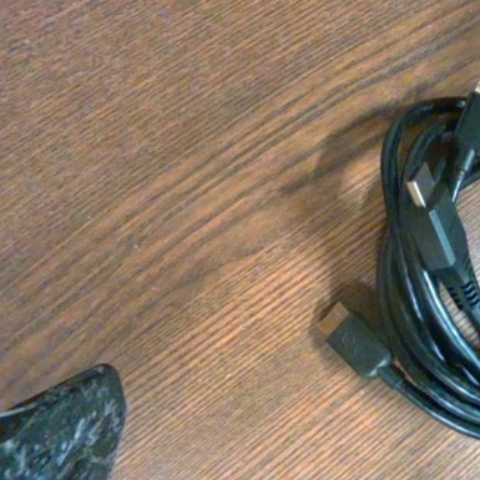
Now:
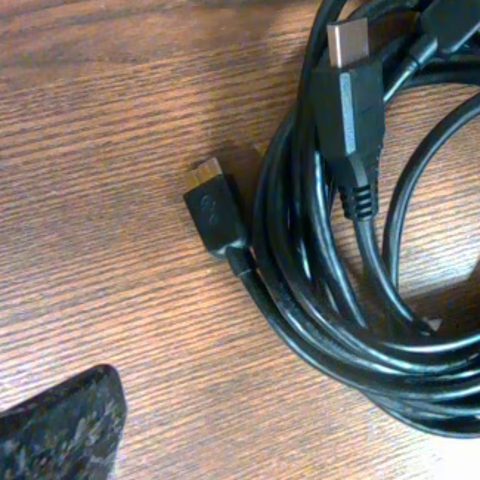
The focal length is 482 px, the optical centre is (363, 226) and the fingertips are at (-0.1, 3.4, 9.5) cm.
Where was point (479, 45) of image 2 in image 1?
out of view
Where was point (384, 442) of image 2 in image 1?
out of view
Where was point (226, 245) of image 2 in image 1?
[376, 367]
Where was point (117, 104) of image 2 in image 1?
[252, 289]
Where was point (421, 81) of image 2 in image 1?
[471, 180]
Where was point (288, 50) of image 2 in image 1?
[360, 197]
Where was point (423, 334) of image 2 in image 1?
out of view
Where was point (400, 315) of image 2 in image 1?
out of view
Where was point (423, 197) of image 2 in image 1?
out of view
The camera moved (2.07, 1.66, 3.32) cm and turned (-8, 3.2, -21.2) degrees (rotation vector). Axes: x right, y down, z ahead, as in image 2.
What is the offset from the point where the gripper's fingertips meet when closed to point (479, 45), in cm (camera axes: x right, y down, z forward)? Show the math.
Same point in image 1: out of view, so can't triangulate
Depth: about 15.5 cm
Right of the camera = (x - centre x) * depth / focal length = (479 - 363) * 15.5 / 482 = 3.7 cm
Down from the camera = (y - centre y) * depth / focal length = (45 - 226) * 15.5 / 482 = -5.8 cm
From the fingertips = (right, down, depth) - fingertips = (3.7, -5.8, 15.5) - (-0.1, 3.4, 9.5) = (3.8, -9.2, 6.0) cm
Would closing now pinch that exact spot? no
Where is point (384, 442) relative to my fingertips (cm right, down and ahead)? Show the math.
Same point in image 1: out of view, so can't triangulate
Depth: about 17.2 cm
Right of the camera = (x - centre x) * depth / focal length = (384 - 363) * 17.2 / 482 = 0.7 cm
Down from the camera = (y - centre y) * depth / focal length = (442 - 226) * 17.2 / 482 = 7.7 cm
From the fingertips = (right, down, depth) - fingertips = (0.7, 7.7, 17.2) - (-0.1, 3.4, 9.5) = (0.8, 4.3, 7.7) cm
Would closing now pinch that exact spot? no
